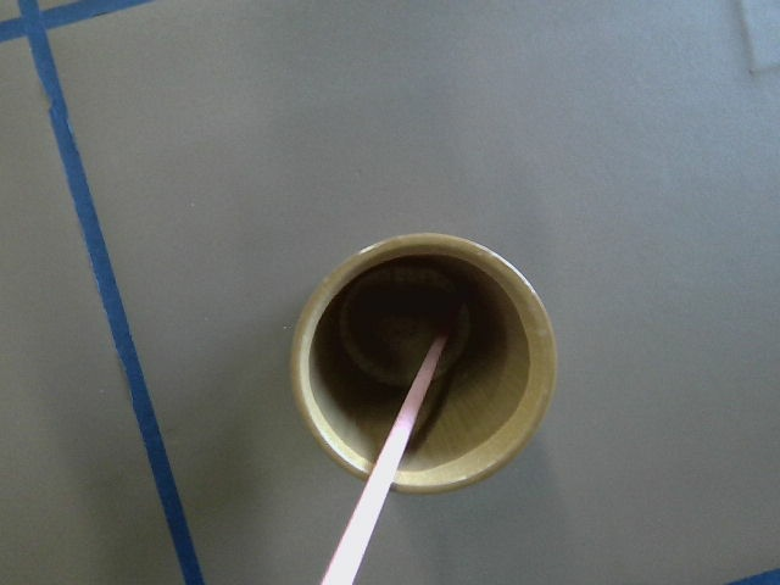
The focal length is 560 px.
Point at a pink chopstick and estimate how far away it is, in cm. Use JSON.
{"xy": [380, 477], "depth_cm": 17.6}
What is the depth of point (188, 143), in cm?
29.9
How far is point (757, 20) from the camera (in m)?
0.306
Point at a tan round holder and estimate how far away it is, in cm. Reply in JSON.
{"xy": [535, 352], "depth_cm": 18.3}
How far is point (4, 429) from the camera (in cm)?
30.1
